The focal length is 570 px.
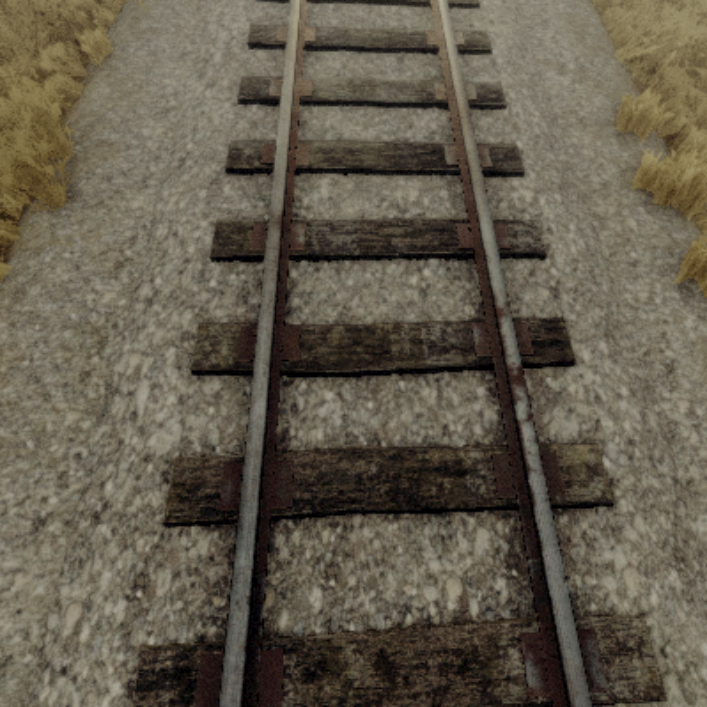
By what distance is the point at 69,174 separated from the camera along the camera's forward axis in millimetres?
5225

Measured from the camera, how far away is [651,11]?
716cm

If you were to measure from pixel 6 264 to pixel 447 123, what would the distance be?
3.84 metres

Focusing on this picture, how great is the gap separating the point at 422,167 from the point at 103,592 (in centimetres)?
383

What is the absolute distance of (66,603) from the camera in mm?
3044

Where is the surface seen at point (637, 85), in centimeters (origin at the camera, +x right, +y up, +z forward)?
(345, 321, 670)

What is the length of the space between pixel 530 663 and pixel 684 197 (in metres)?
4.12

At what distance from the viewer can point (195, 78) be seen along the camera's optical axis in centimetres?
596

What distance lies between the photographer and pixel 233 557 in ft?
9.97

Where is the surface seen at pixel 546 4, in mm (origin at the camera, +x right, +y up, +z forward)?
(2419, 4279, 7023)

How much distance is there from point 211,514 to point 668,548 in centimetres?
255

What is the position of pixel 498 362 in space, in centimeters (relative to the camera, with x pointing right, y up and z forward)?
(96, -7, 362)

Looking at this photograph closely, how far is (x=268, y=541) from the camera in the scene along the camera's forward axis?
301cm

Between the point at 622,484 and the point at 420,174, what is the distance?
3020 millimetres

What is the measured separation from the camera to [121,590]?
2.98m

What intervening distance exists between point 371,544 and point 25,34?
704 centimetres

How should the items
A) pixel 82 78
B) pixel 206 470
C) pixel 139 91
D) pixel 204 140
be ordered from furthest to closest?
pixel 82 78
pixel 139 91
pixel 204 140
pixel 206 470

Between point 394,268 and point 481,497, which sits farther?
point 394,268

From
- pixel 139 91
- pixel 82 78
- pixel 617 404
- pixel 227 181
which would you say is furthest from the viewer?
pixel 82 78

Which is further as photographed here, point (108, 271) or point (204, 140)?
point (204, 140)

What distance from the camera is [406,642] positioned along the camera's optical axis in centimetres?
269

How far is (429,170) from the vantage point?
4.84 metres

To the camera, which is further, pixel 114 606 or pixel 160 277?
pixel 160 277
